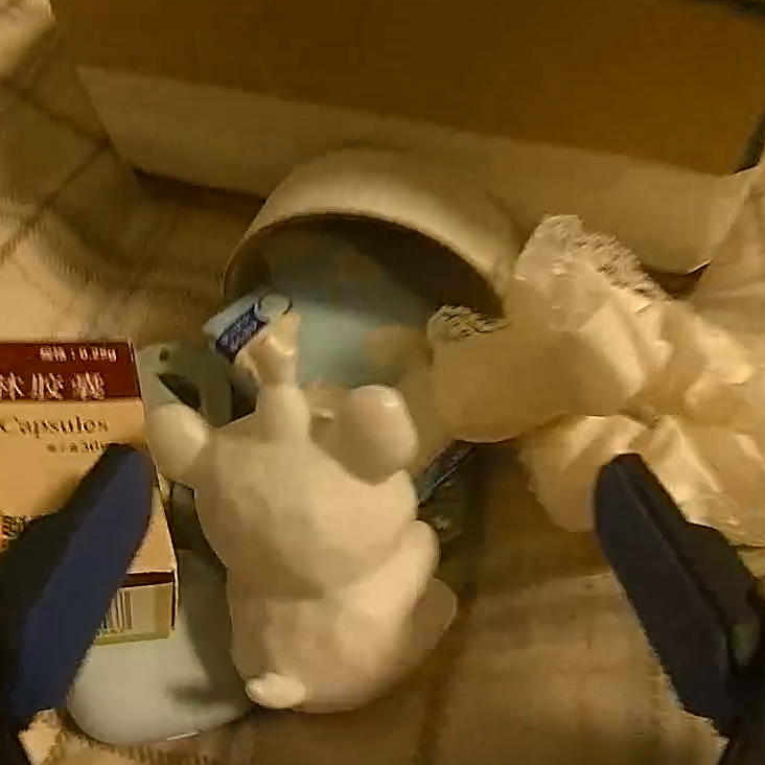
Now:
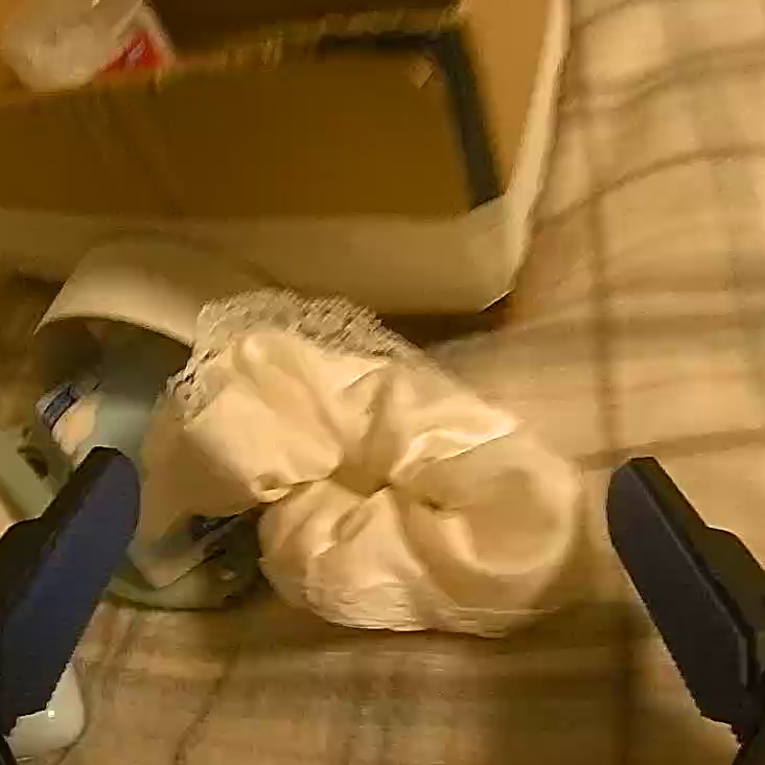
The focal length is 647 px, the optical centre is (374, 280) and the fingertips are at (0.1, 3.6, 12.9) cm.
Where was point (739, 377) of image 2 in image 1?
out of view
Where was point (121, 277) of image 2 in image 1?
[373, 180]
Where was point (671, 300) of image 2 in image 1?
out of view
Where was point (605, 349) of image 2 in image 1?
out of view
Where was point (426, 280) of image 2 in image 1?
[666, 234]
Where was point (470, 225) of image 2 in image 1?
[723, 188]
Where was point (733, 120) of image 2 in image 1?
out of view
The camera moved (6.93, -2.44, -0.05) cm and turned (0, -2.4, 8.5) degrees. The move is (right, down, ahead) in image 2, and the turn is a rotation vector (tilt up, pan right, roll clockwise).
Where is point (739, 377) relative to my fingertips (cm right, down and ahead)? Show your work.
Match in image 1: out of view, so can't triangulate
Depth ≈ 14.3 cm
Right of the camera ≈ 9.2 cm
Down from the camera ≈ 2.5 cm
Offset = (right, down, depth) - fingertips = (9.2, 2.5, 14.3) - (0.1, 3.6, 12.9) = (9.1, -1.1, 1.4) cm
Would the fingertips close on that exact spot? no
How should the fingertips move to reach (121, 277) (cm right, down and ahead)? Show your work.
Match in image 1: (373, 180)
Lens distortion: small
Corrected for the turn = (373, 180) rotated by (0, 2.4, -8.5) degrees = (385, 179)
Shift in x = 385 - 121 = 264 px
Pixels from centre = 385 - 374 = 11 px
Depth = (focal length × move right - pixels from centre × move ahead) / shift = (647 × 6.93 - 11 × (-0.05)) / 264 = (4483.71 - (-0.55)) / 264 = 4484.26 / 264 = 17.0 cm
Right of the camera ≈ -7.0 cm
Down from the camera ≈ -0.1 cm
Offset = (right, down, depth) - fingertips = (-7.0, -0.1, 17.0) - (0.1, 3.6, 12.9) = (-7.1, -3.7, 4.1) cm
Would the fingertips close on that exact spot? no
